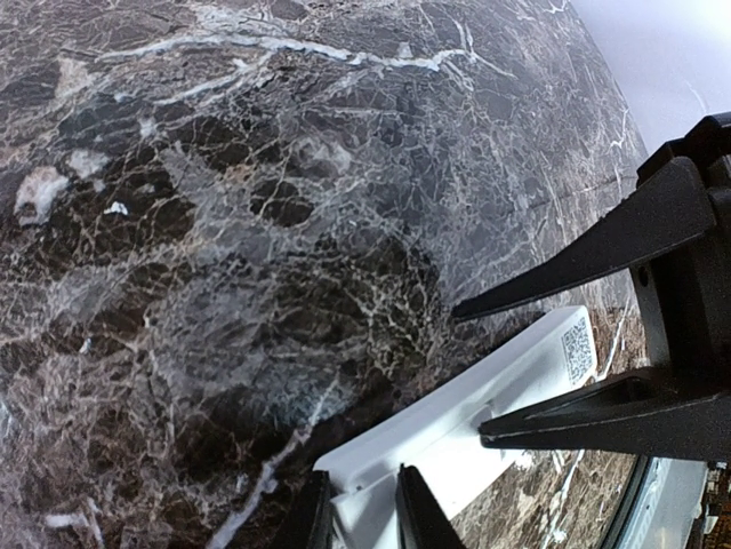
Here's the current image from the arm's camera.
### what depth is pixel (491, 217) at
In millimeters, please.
170 mm

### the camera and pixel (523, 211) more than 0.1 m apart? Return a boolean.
true

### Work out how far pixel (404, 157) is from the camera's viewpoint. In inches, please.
6 in

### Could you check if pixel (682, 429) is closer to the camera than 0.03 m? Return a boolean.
false

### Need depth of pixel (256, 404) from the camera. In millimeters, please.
100 mm

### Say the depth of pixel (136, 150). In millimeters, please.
92 mm

